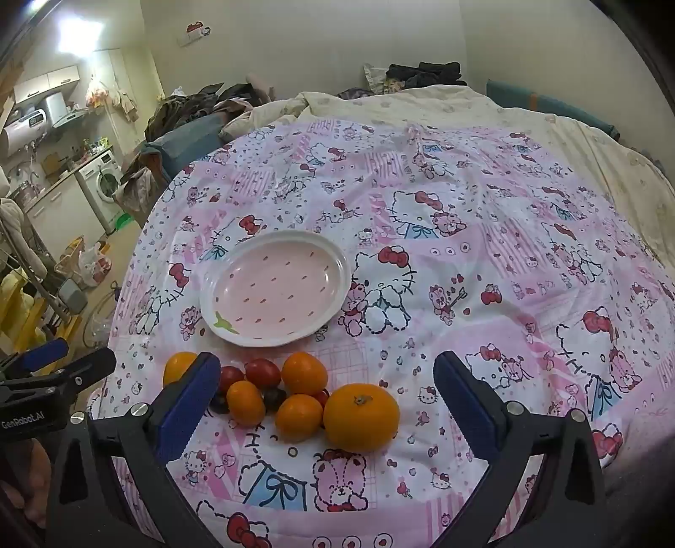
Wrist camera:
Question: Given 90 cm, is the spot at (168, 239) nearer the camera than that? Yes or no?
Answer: Yes.

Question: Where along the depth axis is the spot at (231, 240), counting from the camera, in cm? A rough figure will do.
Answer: Its depth is about 42 cm.

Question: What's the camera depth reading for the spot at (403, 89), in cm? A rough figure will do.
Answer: Somewhere near 114 cm.

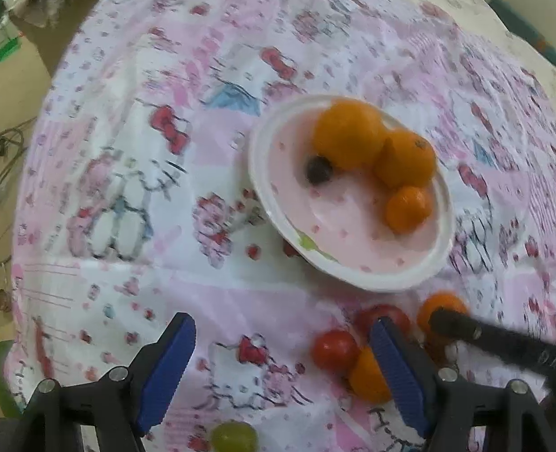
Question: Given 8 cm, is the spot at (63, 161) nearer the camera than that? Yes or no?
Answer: No.

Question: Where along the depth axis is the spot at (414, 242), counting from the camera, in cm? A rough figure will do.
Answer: Its depth is about 23 cm.

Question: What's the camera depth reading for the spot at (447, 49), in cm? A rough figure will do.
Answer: Somewhere near 37 cm.

